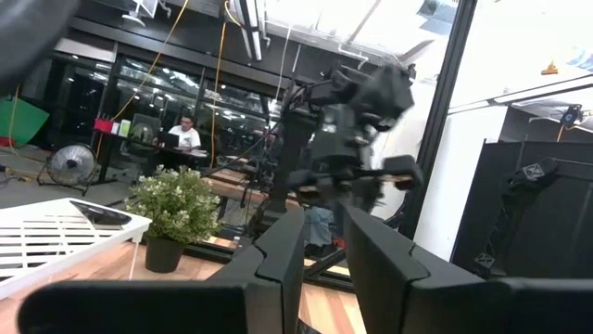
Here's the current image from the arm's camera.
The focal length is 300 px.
Between the point at (x=82, y=178) and the point at (x=182, y=115), the nearer to the camera turns out to be the point at (x=82, y=178).
The distance from the camera to the point at (x=108, y=238) is 1.2 ft.
The distance between the lens and the point at (x=540, y=88) is 8.6 ft.
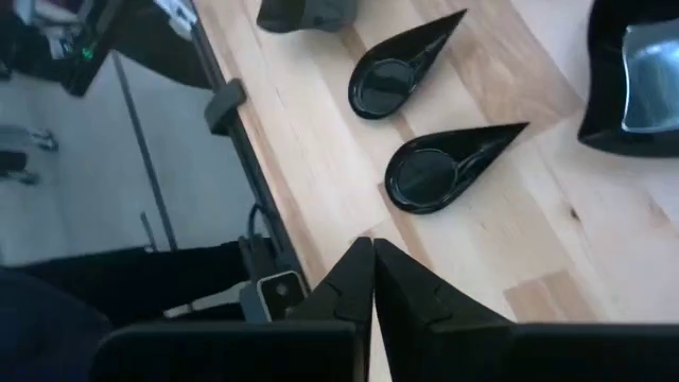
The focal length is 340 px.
Between the point at (x=264, y=137) and the point at (x=129, y=202), the nearer to the camera turns out to be the point at (x=264, y=137).
The distance from the camera to the point at (x=489, y=17) is 0.7 ft.
The distance between the lens and the point at (x=57, y=165) is 7.2 ft.
